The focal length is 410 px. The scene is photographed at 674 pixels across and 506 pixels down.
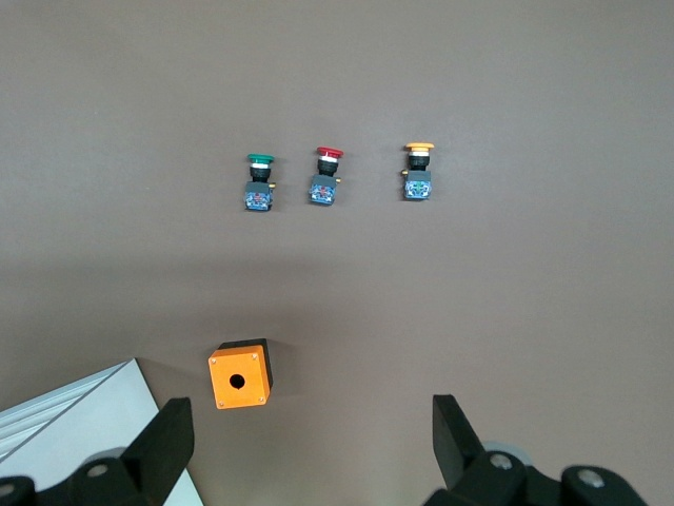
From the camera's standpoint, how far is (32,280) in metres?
0.63

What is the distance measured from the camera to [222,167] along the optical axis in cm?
59.9

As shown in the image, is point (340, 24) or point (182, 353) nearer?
point (340, 24)

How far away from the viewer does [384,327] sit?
628 mm

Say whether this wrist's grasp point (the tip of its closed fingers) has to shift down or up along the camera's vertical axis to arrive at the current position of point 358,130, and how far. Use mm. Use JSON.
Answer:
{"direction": "up", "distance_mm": 240}

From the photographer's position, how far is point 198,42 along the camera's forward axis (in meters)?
0.57

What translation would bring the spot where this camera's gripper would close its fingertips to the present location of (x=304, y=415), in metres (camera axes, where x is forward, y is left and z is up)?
(0.486, 0.045, -0.198)

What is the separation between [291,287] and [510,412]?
0.40 m

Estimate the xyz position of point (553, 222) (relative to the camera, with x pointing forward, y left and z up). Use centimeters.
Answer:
(60.2, -31.8, 4.7)

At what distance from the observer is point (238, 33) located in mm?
573

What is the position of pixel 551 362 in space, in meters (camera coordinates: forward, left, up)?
(0.631, -0.330, -0.167)

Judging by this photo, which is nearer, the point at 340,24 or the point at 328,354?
the point at 340,24

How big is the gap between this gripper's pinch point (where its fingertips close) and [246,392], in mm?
456

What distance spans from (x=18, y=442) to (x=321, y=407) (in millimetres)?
385

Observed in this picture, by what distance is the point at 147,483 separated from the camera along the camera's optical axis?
115mm

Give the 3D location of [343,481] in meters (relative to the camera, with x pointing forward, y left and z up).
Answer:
(0.665, -0.007, -0.372)

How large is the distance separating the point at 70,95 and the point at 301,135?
0.34 metres

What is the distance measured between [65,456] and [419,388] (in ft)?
1.54

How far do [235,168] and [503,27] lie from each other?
42.9cm

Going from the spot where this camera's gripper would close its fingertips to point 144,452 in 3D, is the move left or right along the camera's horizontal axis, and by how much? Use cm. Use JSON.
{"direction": "left", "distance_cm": 4.4}

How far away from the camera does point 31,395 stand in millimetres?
651

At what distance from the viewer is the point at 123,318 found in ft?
2.08

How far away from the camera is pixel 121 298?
2.062ft

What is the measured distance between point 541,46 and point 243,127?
1.435ft

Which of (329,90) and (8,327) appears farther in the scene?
(8,327)
